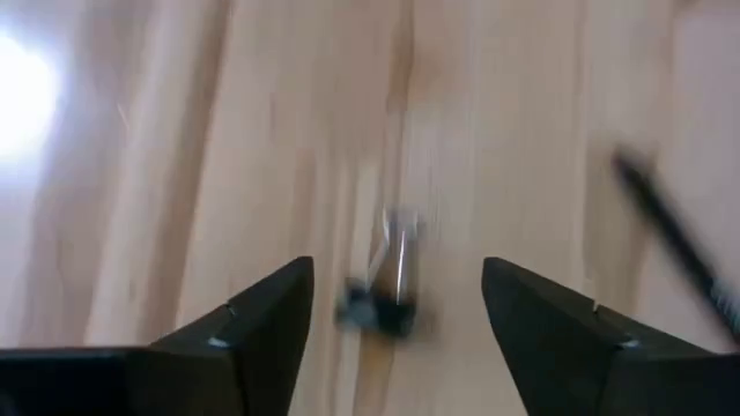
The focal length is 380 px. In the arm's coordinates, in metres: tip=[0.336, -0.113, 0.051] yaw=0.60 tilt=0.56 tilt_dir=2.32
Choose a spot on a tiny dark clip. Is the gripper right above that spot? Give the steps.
Tiny dark clip: pixel (385, 295)
Going straight down, the gripper lands at: (408, 281)
Offset right in the picture: about -0.010 m
Offset up in the picture: about -0.006 m
Picture right, in the arm's axes = (cos(yaw), sin(yaw)) = (cos(0.60), sin(0.60)) = (0.825, 0.565)
Picture up, in the arm's axes = (-sin(yaw), cos(yaw)) = (-0.565, 0.825)
Move = offset right * picture right + offset up * picture up = -0.010 * (0.825, 0.565) + (-0.006) * (-0.565, 0.825) = (-0.005, -0.011) m
Target = tip + move = (0.336, -0.113) + (-0.005, -0.011) = (0.331, -0.124) m
Distance to move = sqrt((-0.005)^2 + (-0.011)^2) = 0.012 m
Lined up (within 0.02 m)? 0.012 < 0.02, so yes
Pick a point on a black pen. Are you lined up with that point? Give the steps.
Black pen: pixel (676, 249)
Going straight down, the gripper lands at: (408, 281)
Offset right in the picture: about 0.122 m
Offset up in the picture: about 0.014 m
Picture right, in the arm's axes = (cos(yaw), sin(yaw)) = (cos(0.60), sin(0.60)) = (0.825, 0.565)
Picture up, in the arm's axes = (-sin(yaw), cos(yaw)) = (-0.565, 0.825)
Move = offset right * picture right + offset up * picture up = 0.122 * (0.825, 0.565) + 0.014 * (-0.565, 0.825) = (0.093, 0.080) m
Target = tip + move = (0.336, -0.113) + (0.093, 0.080) = (0.429, -0.033) m
Distance to move = sqrt(0.093^2 + 0.080^2) = 0.123 m
Lined up (within 0.02 m)? 0.123 >= 0.02, so no
